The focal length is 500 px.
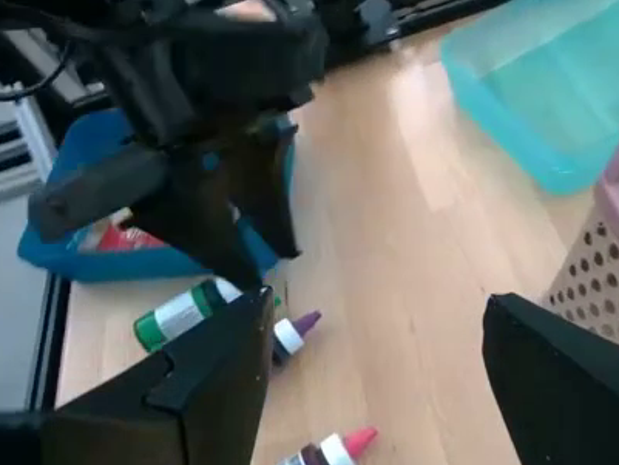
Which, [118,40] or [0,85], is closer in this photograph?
[118,40]

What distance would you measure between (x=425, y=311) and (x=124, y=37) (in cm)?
29.6

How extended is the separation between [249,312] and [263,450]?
336 mm

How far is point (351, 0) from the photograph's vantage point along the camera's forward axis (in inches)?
21.61

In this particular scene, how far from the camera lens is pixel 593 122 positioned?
44.9cm

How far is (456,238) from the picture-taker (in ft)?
1.417

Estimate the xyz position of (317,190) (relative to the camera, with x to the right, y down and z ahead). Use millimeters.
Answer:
(8, -42, 505)

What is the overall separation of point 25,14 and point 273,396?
0.311 m

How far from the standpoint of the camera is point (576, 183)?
1.342ft

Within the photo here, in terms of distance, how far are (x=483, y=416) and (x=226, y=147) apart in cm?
26.0

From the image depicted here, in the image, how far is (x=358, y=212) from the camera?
47.7 centimetres

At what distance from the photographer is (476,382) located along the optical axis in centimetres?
36.7

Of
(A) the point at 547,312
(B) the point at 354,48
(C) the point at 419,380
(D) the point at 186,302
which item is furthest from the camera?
(B) the point at 354,48

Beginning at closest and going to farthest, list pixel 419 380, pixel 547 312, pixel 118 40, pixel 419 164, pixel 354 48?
pixel 547 312, pixel 118 40, pixel 419 380, pixel 419 164, pixel 354 48

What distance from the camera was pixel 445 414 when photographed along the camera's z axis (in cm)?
36.2

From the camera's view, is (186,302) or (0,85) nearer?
(186,302)

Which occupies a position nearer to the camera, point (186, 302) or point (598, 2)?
point (186, 302)

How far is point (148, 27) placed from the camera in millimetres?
222

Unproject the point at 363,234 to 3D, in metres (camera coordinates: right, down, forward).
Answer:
(0.051, 0.001, 0.463)

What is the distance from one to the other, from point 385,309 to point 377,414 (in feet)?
0.276

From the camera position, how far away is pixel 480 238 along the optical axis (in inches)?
16.73

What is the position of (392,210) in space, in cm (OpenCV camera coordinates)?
(7.9, -2.0, 46.7)

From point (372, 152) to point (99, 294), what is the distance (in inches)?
12.29
